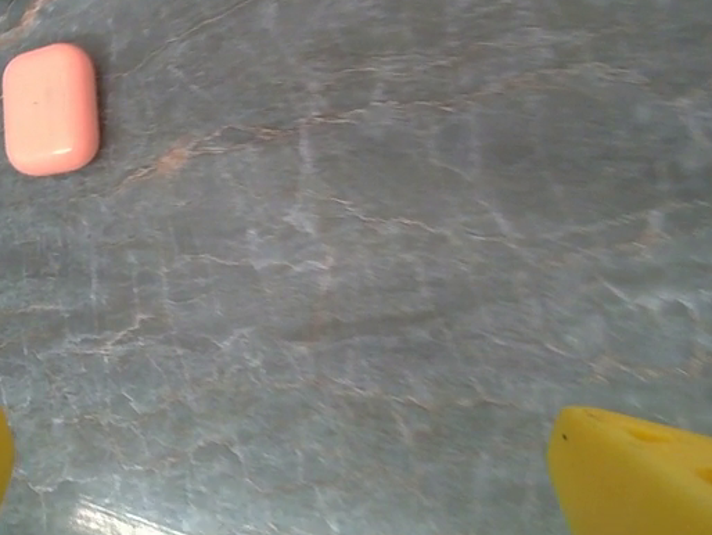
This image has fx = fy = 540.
Jaw opening for the coral case?
A) 8 millimeters
B) 25 millimeters
C) 44 millimeters
D) 14 millimeters
Answer: C) 44 millimeters
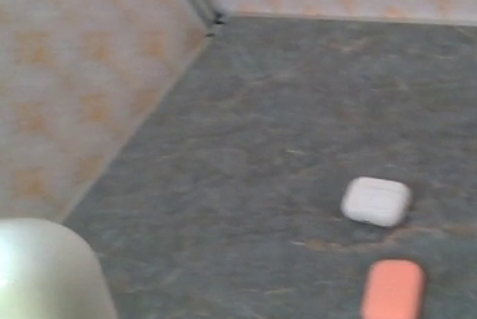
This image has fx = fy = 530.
Jaw opening for the pale case @ (376, 201)?
A) 105 millimeters
B) 43 millimeters
C) 67 millimeters
D) 28 millimeters
Answer: B) 43 millimeters
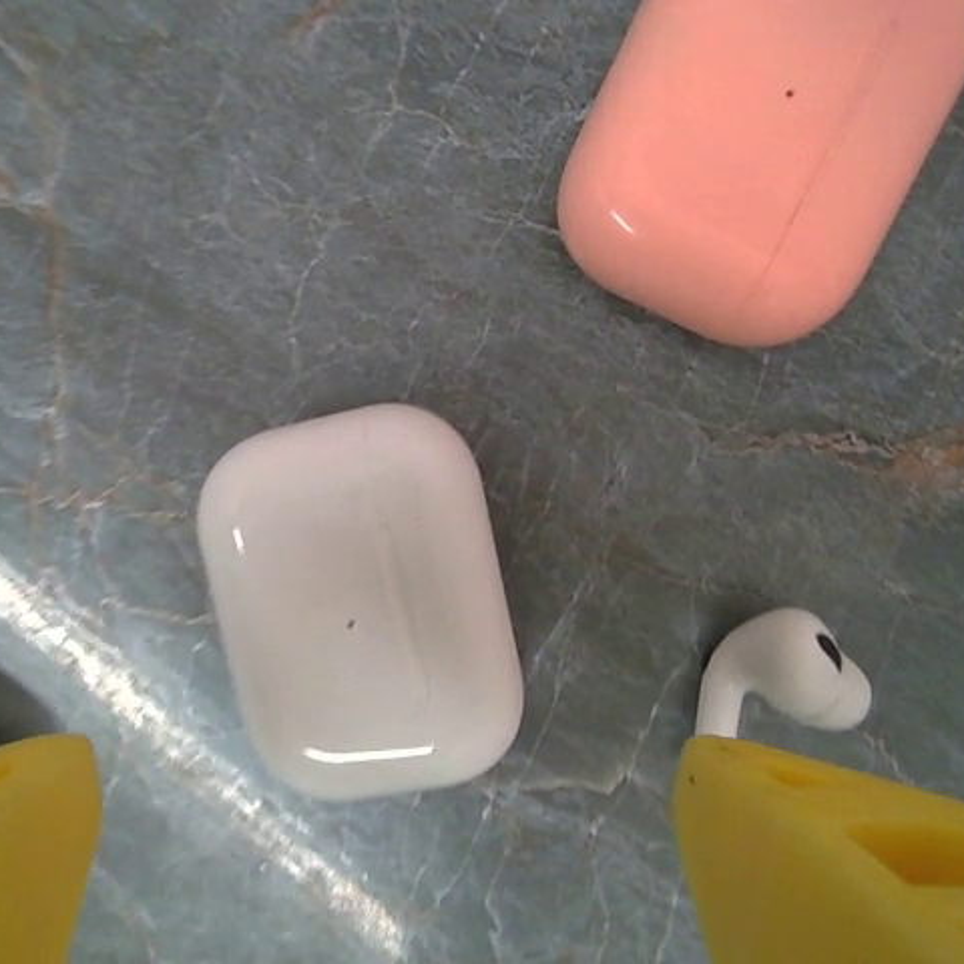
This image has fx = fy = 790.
Jaw opening for the closed white case @ (362, 601)?
A) 91 millimeters
B) 190 millimeters
C) 43 millimeters
Answer: C) 43 millimeters
